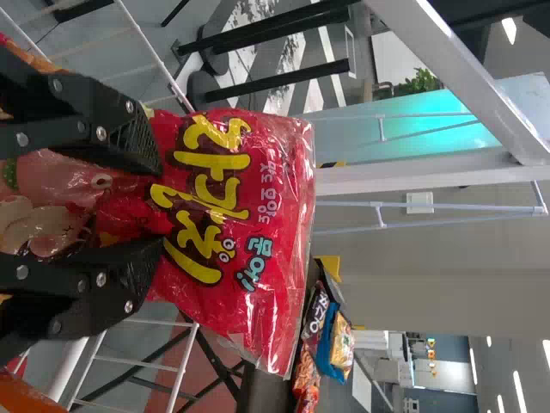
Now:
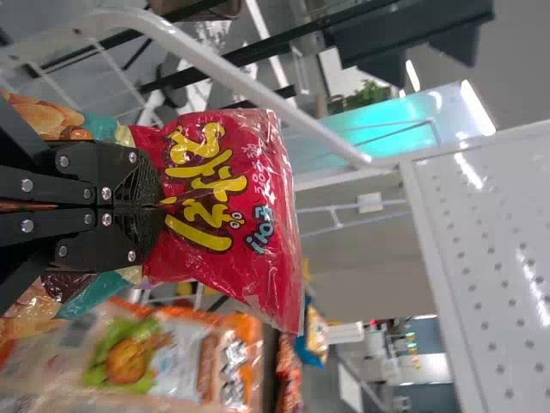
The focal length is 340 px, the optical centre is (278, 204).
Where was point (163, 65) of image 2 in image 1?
[206, 26]
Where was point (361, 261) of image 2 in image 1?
[403, 270]
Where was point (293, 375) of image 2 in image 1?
[311, 392]
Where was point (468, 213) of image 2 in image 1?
out of view
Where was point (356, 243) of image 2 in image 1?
[399, 247]
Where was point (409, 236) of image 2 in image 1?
[465, 248]
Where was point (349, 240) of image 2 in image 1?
[391, 243]
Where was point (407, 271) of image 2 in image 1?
[455, 287]
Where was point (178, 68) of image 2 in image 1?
[222, 29]
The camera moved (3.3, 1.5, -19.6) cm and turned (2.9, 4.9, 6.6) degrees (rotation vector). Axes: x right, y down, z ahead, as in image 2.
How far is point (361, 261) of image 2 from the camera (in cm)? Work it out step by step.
In image 1: (403, 270)
Lens distortion: small
Without the rotation = (403, 270) rotated by (-2.9, -4.9, -6.6) degrees = (380, 273)
Parallax in x = 380 - 361 = 19 px
Pixels from centre = 380 - 278 = 102 px
Depth = (focal length × move right - pixels from centre × move ahead) / parallax = (340 × 3.3 - 102 × (-19.6)) / 19 = (1122 - (-1999.2)) / 19 = 3121.2 / 19 = 164.3 cm
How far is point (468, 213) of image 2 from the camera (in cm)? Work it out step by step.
In image 1: out of view, so can't triangulate
Estimated depth ≈ 33.0 cm
